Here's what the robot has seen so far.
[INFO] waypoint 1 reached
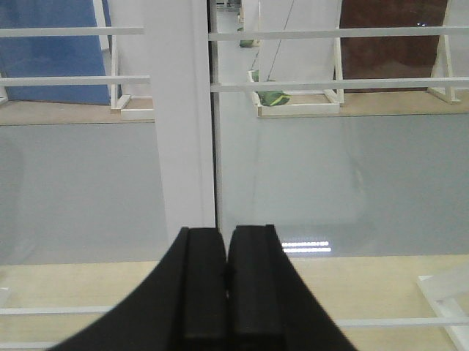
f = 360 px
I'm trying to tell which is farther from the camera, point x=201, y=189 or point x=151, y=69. point x=201, y=189
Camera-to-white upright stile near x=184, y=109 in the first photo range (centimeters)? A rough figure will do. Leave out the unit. 51
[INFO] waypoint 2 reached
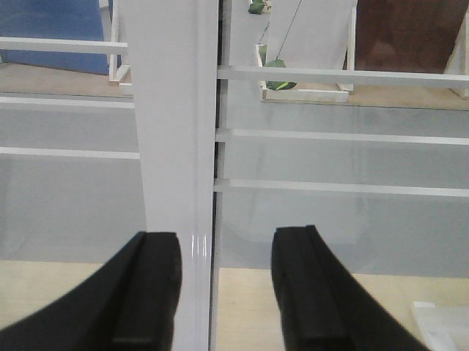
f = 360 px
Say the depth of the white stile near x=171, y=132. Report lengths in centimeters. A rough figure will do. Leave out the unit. 38
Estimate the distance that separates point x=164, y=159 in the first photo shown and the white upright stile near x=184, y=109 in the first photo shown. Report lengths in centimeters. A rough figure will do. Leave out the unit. 9
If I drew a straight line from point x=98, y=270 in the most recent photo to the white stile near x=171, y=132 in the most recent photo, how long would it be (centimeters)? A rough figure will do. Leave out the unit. 30
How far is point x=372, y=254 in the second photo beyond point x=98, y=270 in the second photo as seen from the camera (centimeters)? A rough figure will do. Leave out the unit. 44
